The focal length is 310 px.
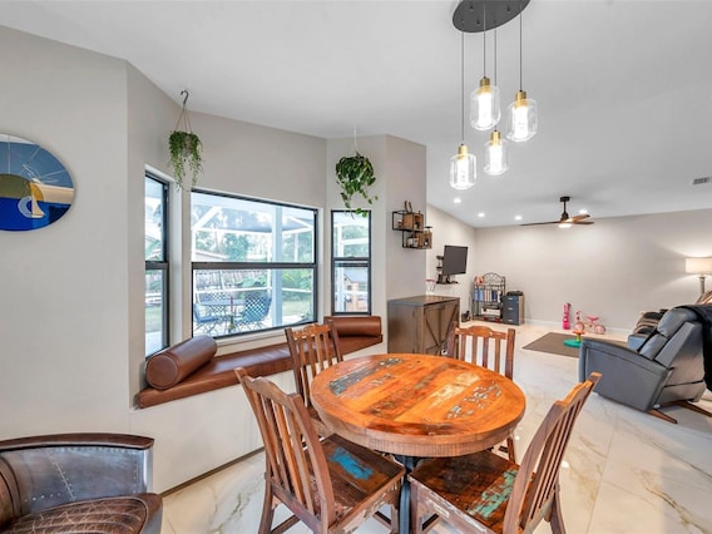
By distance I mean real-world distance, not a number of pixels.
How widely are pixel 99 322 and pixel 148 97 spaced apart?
152 centimetres

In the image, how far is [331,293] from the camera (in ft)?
11.2

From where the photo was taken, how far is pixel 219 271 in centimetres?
283

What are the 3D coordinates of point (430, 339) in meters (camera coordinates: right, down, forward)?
(0.78, 0.76, 3.26)

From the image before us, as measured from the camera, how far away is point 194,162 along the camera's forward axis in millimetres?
2407

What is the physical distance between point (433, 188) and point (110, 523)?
17.6 feet

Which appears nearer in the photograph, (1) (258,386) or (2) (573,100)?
(1) (258,386)

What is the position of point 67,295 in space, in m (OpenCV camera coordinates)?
(-1.63, 0.16, 1.73)

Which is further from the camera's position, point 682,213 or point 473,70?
point 682,213

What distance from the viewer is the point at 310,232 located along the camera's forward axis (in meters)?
3.44

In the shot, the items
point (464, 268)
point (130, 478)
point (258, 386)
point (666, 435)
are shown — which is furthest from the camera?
point (464, 268)

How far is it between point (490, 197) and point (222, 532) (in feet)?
19.1

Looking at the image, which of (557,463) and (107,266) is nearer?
(557,463)

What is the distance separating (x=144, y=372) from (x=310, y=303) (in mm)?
1697

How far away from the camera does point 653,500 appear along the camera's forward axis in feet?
6.23

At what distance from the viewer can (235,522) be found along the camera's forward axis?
1743 millimetres

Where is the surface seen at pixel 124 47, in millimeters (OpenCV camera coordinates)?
(-1354, -1287, 1804)

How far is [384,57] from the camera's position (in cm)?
200

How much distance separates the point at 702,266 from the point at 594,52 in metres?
6.01

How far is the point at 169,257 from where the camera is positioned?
2.54m

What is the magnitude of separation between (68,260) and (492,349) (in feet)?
17.2

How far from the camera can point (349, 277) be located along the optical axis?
11.4ft

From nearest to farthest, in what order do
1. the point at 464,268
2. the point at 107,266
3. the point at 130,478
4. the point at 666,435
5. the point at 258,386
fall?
the point at 258,386
the point at 130,478
the point at 107,266
the point at 666,435
the point at 464,268
